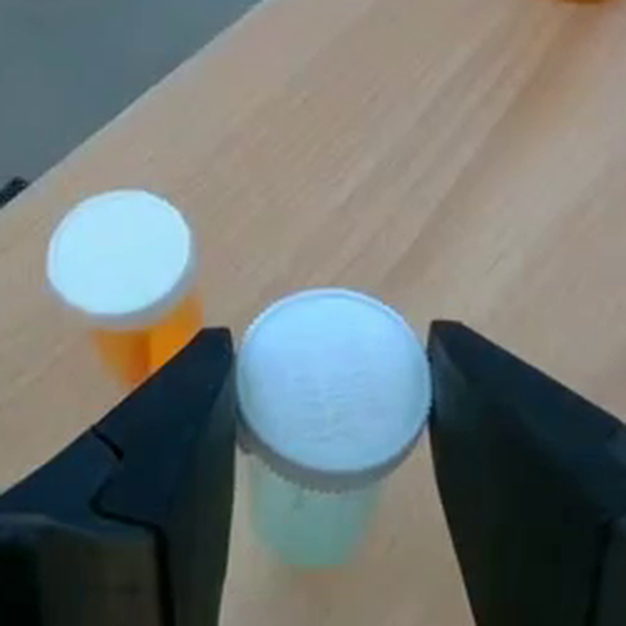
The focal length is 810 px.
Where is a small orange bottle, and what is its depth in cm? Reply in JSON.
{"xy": [120, 262], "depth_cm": 14.3}
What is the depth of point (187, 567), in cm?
7.2
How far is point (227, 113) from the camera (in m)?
0.241
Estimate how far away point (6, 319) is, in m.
0.206
